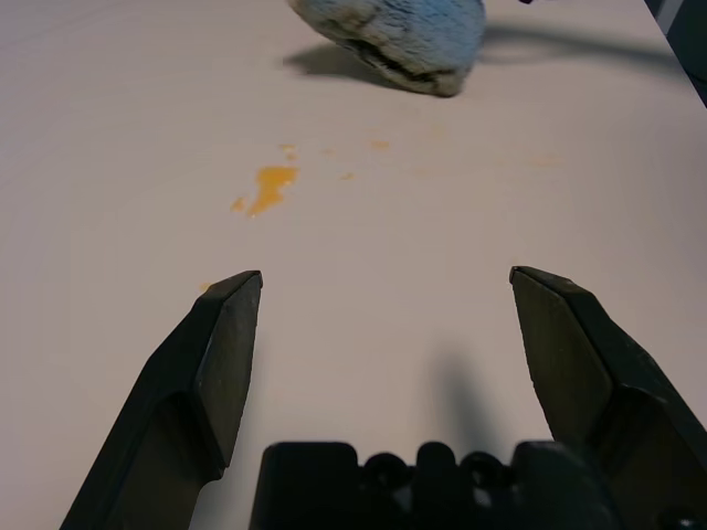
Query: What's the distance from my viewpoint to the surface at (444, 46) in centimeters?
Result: It's roughly 32.2 cm from the lens.
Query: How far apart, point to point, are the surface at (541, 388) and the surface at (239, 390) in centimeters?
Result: I get 7.1 cm.
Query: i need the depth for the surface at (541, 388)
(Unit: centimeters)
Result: 10.4 cm.
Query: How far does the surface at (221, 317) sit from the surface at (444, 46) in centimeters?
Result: Best guess: 30.4 cm.
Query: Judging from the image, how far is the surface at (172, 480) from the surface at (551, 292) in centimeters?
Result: roughly 8.9 cm
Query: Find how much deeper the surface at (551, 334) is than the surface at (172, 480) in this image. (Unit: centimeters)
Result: The surface at (551, 334) is 2.6 cm farther back.
